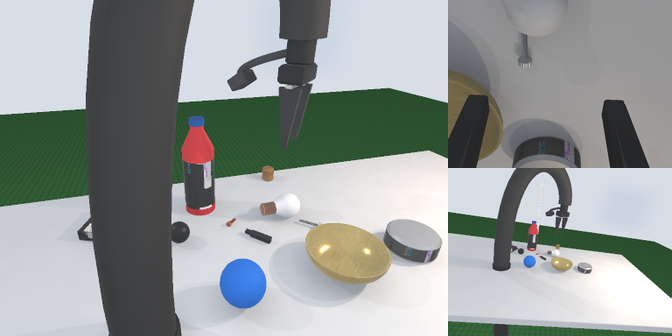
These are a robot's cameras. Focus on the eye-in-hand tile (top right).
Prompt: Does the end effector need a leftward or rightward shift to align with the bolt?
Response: Left.

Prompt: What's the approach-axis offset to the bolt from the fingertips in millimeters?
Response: Around 144 mm.

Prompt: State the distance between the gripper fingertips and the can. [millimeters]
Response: Around 233 mm.

